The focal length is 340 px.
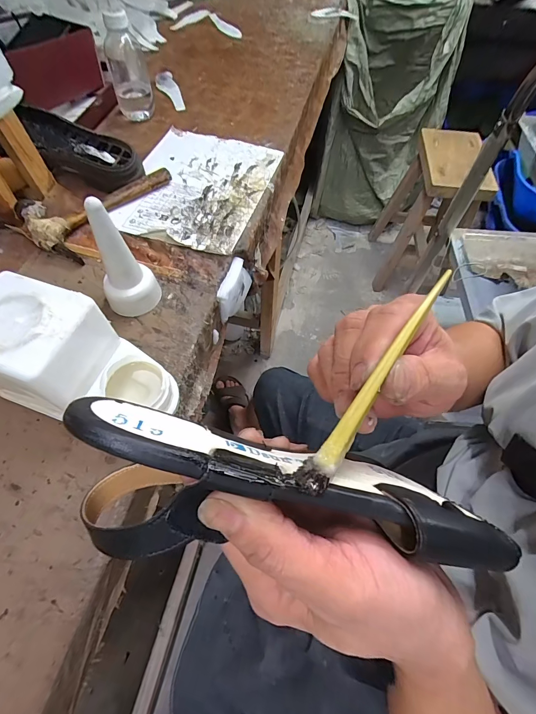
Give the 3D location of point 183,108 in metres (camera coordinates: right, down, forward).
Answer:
(-0.182, -0.535, 0.730)

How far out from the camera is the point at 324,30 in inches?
36.60

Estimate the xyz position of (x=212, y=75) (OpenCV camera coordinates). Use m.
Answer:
(-0.129, -0.658, 0.795)

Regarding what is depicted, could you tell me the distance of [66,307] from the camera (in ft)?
1.081

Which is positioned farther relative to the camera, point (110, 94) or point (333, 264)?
point (333, 264)

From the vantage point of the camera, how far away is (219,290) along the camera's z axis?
49.6cm

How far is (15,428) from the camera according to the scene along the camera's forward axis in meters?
0.386

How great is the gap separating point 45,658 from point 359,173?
5.097ft

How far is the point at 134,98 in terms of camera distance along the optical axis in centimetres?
68.4

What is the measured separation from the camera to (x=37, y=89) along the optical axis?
2.329ft

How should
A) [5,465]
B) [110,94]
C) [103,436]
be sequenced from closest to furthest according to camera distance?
[103,436] → [5,465] → [110,94]

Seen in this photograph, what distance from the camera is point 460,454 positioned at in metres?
0.337

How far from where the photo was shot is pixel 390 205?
4.407ft

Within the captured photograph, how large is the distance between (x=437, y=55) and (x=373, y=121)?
24.1 centimetres

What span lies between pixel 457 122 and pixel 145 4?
119.7 centimetres

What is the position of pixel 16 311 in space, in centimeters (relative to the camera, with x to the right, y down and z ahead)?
(-24.4, -4.4, 32.8)

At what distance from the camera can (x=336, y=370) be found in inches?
6.79

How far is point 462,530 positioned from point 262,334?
988 millimetres

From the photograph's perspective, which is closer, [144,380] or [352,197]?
[144,380]

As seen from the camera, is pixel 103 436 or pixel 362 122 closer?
pixel 103 436

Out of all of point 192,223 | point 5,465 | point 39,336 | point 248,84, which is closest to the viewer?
point 39,336

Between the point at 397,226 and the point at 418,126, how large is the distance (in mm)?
356

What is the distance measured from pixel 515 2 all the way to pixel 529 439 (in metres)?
1.428
